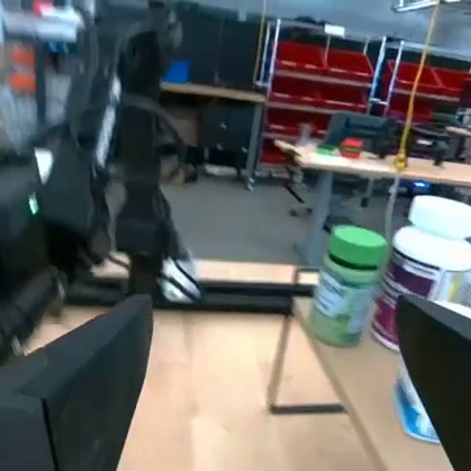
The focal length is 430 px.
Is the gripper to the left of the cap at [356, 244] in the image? Yes
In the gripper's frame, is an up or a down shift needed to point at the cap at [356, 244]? In the gripper's own frame, the vertical direction toward the cap at [356, 244] is down.
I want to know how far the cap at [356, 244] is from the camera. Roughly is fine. The range from the camera to the cap at [356, 244] is 13 in.
